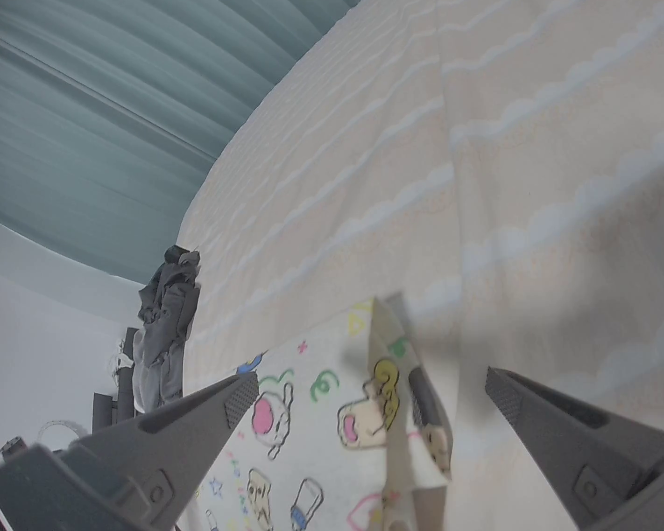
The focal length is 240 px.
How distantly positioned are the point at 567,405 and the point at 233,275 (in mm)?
392

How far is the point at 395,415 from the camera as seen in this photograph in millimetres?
102

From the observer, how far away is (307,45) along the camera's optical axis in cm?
98.7

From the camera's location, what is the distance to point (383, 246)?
166mm

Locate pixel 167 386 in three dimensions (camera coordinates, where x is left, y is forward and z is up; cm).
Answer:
(33.8, 41.8, -24.3)

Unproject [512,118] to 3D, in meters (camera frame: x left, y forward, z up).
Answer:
(-0.112, 0.112, 0.094)

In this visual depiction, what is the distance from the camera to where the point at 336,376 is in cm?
11.9

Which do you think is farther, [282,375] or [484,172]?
[282,375]

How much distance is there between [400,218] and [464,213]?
0.157 feet

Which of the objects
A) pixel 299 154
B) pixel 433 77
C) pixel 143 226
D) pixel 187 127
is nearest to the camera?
pixel 433 77

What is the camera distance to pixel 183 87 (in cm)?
103.2

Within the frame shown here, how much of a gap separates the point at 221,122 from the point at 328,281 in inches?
59.40

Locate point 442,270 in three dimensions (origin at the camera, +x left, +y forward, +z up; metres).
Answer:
(-0.062, 0.128, -0.003)

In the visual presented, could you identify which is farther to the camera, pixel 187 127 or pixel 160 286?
pixel 187 127

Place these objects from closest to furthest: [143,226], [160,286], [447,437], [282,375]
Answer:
[447,437]
[282,375]
[160,286]
[143,226]

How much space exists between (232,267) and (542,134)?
0.41 m

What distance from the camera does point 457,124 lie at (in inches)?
5.44

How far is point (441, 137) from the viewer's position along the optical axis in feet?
0.51

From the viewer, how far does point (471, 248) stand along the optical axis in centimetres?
11.5

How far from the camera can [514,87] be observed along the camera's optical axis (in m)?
0.11

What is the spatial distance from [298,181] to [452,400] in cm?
28.9

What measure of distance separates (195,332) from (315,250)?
0.37 m

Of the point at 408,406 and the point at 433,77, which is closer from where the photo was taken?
the point at 408,406
